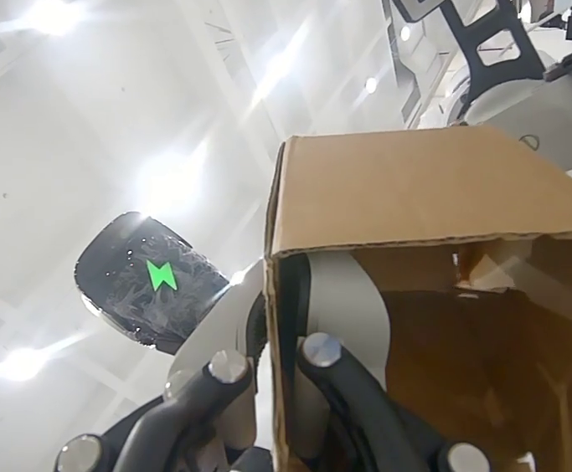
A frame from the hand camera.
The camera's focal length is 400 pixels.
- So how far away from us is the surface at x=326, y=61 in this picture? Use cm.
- About 478.3 cm from the camera.
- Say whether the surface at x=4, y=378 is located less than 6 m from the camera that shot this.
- yes
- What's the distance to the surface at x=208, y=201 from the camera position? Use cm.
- 408.7 cm or so.
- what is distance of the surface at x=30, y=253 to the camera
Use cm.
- Depth: 317.6 cm.
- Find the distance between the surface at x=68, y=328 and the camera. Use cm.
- Maybe 345.3 cm.
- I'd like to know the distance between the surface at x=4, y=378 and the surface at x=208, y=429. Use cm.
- They're about 419.8 cm apart.
